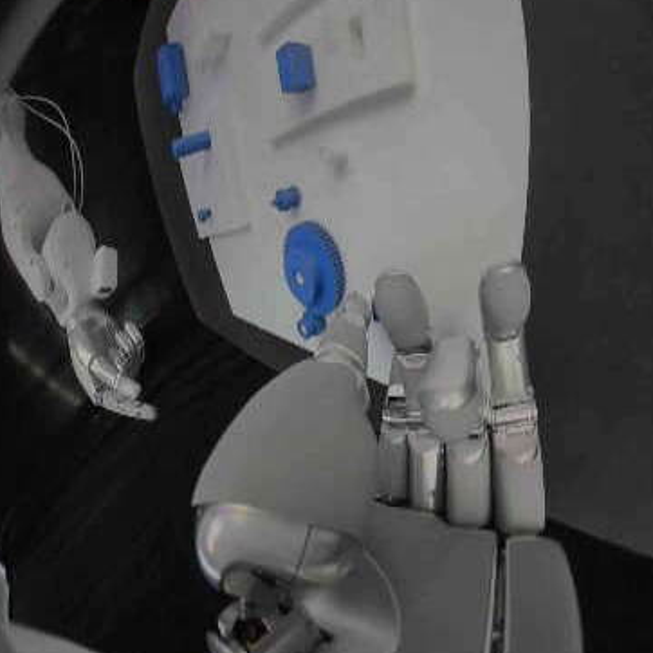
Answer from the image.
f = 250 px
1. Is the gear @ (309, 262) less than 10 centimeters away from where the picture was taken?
nope
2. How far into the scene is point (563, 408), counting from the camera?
approx. 10.8 centimeters
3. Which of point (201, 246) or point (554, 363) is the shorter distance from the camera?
point (554, 363)
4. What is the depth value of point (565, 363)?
approx. 10.2 centimeters
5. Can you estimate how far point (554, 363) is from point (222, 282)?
approx. 39.1 centimeters
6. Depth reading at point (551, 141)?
approx. 7.4 centimeters
